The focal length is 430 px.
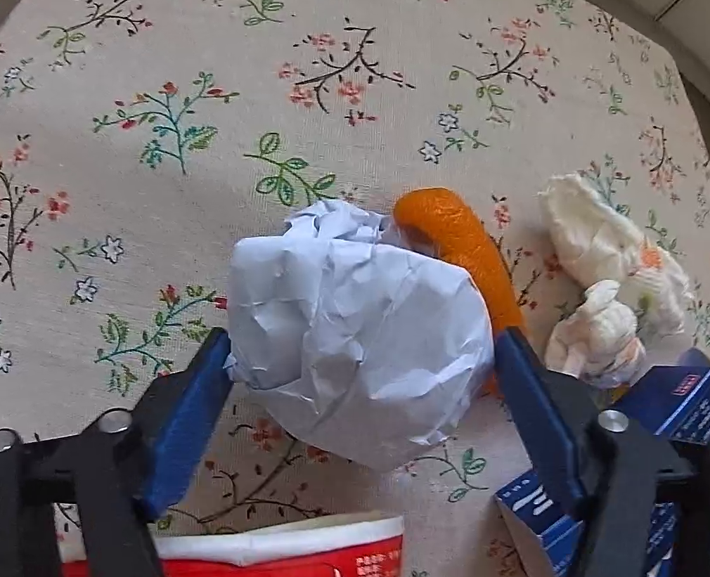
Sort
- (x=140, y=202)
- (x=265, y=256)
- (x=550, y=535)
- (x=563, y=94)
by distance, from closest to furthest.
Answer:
(x=265, y=256)
(x=550, y=535)
(x=140, y=202)
(x=563, y=94)

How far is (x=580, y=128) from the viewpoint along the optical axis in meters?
0.192

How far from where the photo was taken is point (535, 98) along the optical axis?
0.611 feet

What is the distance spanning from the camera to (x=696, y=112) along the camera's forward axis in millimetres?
654

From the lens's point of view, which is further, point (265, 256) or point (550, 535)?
point (550, 535)

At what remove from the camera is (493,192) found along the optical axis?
17.1 cm

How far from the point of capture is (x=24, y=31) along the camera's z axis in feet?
0.461

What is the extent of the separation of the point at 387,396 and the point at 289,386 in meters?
0.021

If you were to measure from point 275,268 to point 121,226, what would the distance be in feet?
0.292

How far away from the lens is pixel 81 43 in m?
0.145

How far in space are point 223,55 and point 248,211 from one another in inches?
2.81

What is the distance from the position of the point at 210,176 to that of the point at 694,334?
263mm

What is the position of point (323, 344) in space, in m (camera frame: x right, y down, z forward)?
(-0.006, 0.011, 0.086)

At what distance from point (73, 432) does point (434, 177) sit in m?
0.169

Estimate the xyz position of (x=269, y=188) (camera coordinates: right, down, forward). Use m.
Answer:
(-0.031, -0.035, 0.151)

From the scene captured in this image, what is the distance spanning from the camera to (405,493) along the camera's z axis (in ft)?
0.489

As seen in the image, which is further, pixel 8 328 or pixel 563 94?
pixel 563 94

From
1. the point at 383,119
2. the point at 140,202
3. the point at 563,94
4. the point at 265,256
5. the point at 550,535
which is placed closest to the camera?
the point at 265,256

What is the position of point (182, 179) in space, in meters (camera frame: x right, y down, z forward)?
(-0.063, -0.038, 0.145)

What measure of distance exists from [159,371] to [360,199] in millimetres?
95

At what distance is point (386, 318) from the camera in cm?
8.9

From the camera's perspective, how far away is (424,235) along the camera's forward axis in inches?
5.24

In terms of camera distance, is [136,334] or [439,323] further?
[136,334]
